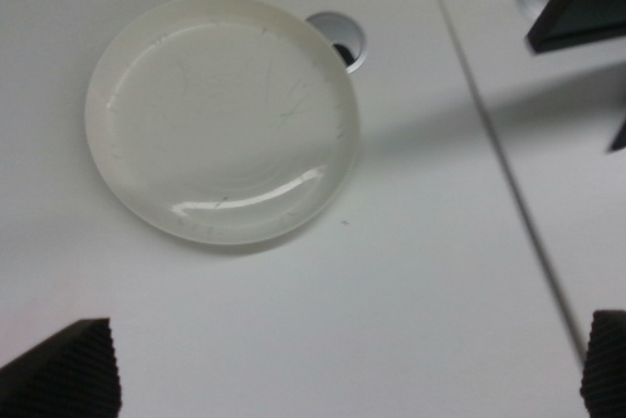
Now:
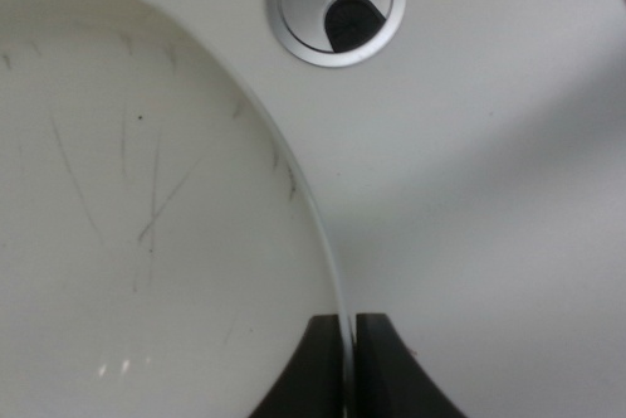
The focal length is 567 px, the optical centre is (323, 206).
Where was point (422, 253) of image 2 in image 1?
[343, 175]
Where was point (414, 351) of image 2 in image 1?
[330, 224]
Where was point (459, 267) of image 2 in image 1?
[361, 186]
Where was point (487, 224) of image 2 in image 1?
[378, 168]
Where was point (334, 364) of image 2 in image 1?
on the gripper
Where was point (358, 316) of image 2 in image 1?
on the gripper
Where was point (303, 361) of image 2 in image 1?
on the gripper
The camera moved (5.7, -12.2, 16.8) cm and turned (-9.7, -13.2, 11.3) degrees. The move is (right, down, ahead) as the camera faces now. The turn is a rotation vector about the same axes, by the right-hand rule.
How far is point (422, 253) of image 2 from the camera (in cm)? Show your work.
In image 1: (343, 175)
Lens distortion: small
Corrected for the turn = (343, 175) rotated by (9.7, 13.2, -11.3) degrees = (462, 57)
Shift in y = 57 - 253 = -196 px
Pixels from centre = 57 - 206 = -149 px
Depth = (focal length * move down - pixels from centre * move ahead) / shift = (567 * (-12.2) - (-149) * 16.8) / (-196) = (-6917.4 - (-2503.2)) / (-196) = -4414.2 / (-196) = 22.5 cm
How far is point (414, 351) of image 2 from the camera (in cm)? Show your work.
In image 1: (330, 224)
Lens distortion: small
Corrected for the turn = (330, 224) rotated by (9.7, 13.2, -11.3) degrees = (457, 112)
Shift in y = 112 - 351 = -239 px
Pixels from centre = 112 - 206 = -94 px
Depth = (focal length * move down - pixels from centre * move ahead) / shift = (567 * (-12.2) - (-94) * 16.8) / (-239) = (-6917.4 - (-1579.2)) / (-239) = -5338.2 / (-239) = 22.3 cm
